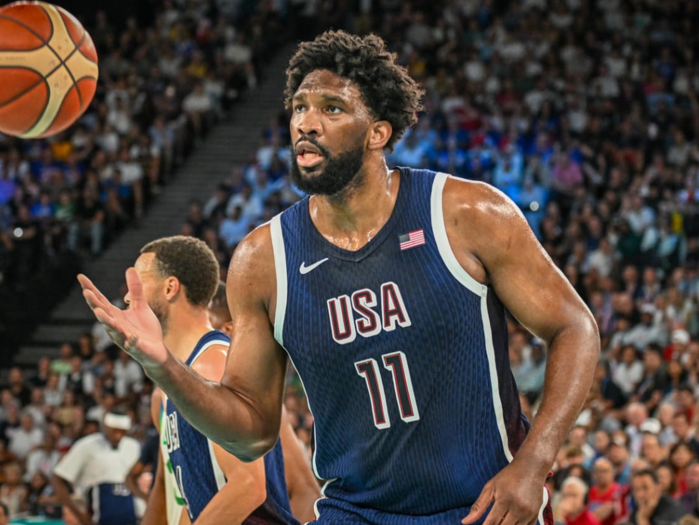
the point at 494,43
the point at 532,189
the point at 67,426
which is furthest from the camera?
the point at 494,43

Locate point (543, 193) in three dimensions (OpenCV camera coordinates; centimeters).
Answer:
(292, -104, 1899)

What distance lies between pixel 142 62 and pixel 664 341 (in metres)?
14.0

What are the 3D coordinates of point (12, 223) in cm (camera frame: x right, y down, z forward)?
(-563, -66, 2116)

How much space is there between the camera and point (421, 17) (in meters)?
24.3

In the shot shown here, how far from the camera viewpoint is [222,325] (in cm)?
728

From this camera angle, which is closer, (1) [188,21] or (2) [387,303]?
(2) [387,303]

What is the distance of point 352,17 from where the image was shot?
1007 inches

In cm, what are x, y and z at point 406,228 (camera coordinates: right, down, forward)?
(18, -11, 397)

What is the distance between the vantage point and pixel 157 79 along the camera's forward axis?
2447 centimetres

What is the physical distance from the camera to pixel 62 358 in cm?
1895

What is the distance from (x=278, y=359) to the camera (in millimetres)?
4148

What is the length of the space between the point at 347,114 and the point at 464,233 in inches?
21.1

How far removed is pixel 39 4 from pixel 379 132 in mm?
3980

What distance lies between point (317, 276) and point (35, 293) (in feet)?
57.4

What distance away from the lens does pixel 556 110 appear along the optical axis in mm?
20973

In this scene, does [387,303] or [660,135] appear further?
[660,135]

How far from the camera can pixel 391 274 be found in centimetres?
390

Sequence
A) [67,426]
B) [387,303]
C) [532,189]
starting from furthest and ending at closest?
[532,189], [67,426], [387,303]

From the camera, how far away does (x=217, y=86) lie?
24.5 m

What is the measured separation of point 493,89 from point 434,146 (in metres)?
2.44

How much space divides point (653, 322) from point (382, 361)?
11539mm

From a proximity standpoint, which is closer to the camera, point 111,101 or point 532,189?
point 532,189
